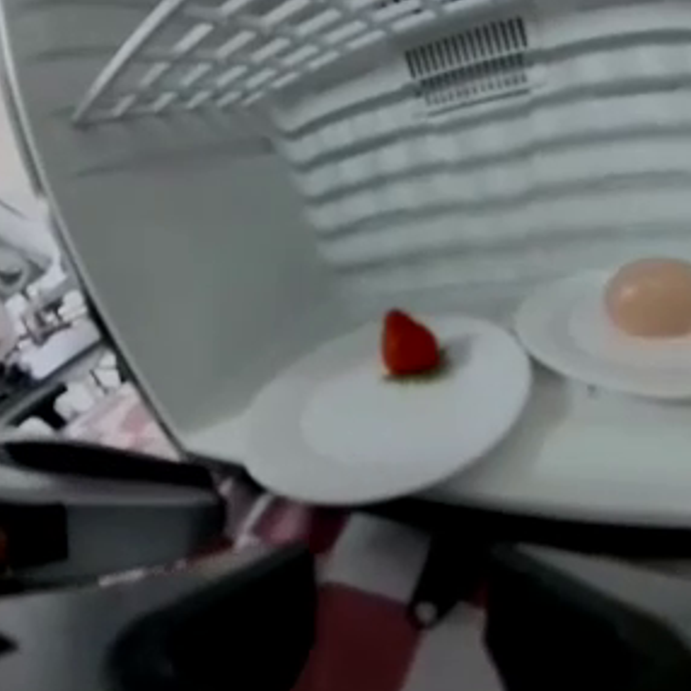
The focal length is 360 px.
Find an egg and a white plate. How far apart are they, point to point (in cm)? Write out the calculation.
Egg: at (653, 295), depth ≈ 15.8 cm
White plate: at (334, 433), depth ≈ 18.9 cm
Gap in the image plane ≈ 17.6 cm
Depth gap = 18.9 − 15.8 = 3.1 cm
Distance = √(gap in the image plane² + depth gap²) = √(17.6² + 3.1²) = 17.9 cm
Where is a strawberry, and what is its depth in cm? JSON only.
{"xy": [411, 351], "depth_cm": 19.3}
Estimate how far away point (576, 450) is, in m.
0.139
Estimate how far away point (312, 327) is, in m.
0.311
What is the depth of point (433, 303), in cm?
29.3
